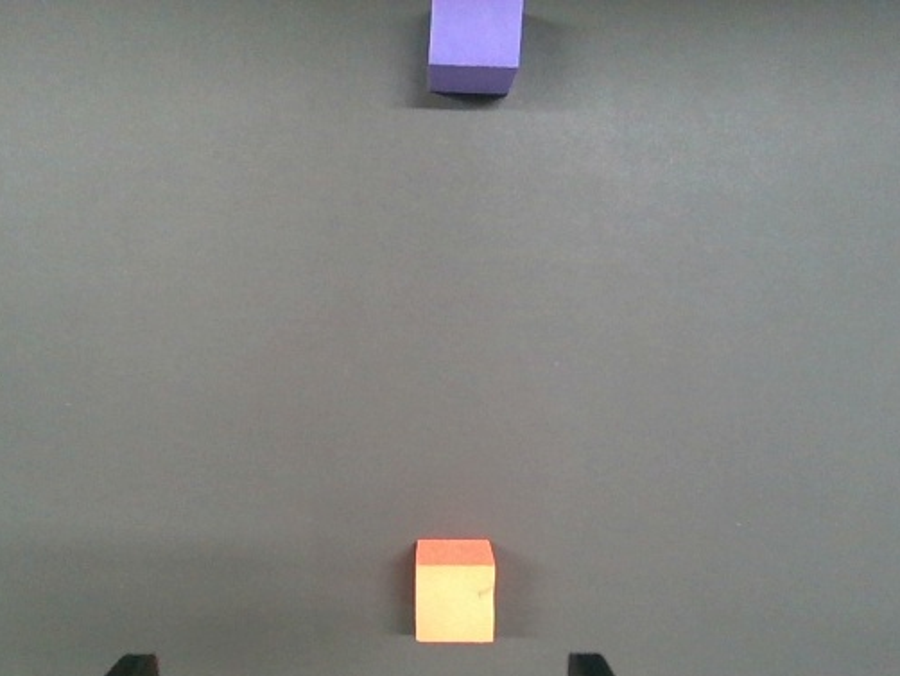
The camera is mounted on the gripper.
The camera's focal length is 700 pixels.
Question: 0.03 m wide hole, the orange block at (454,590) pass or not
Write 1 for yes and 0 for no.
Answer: 0

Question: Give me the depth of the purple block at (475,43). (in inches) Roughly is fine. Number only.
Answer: 18

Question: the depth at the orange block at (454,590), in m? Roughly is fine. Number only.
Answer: 0.53

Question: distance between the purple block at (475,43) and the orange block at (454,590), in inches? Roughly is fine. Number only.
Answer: 15

